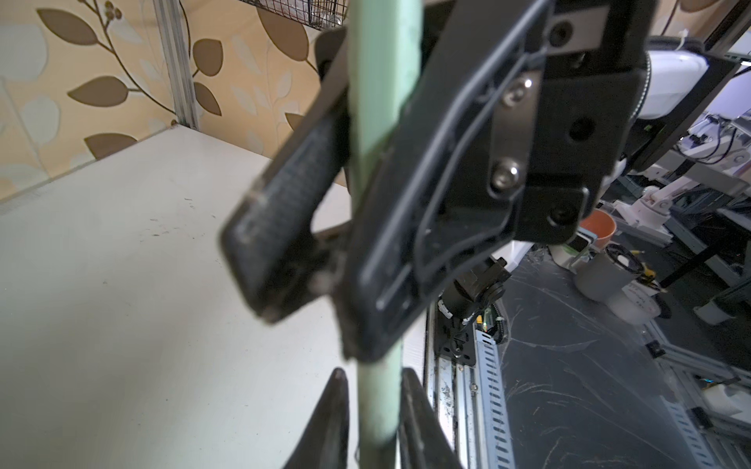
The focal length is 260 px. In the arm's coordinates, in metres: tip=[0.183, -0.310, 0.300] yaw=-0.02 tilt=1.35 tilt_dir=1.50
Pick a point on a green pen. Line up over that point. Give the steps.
Green pen: at (380, 426)
Going straight down, the gripper lands at: (373, 384)
Gap right in the image ≈ -0.004 m
Gap up in the image ≈ -0.019 m
Image right, in the arm's axes = (cos(yaw), sin(yaw)) = (cos(-0.02), sin(-0.02)) = (1.000, -0.020)
Image up, in the arm's axes = (-sin(yaw), cos(yaw)) = (0.020, 1.000)
Move = gap right · image right + gap up · image up = -0.004 · (1.000, -0.020) + (-0.019) · (0.020, 1.000) = (-0.004, -0.019) m
Target = tip + move = (0.183, -0.310) + (-0.004, -0.019) = (0.179, -0.329) m
Distance to move = √((-0.004)² + (-0.019)²) = 0.019 m
Lined up already (within 0.02 m)? 0.019 < 0.02, so yes
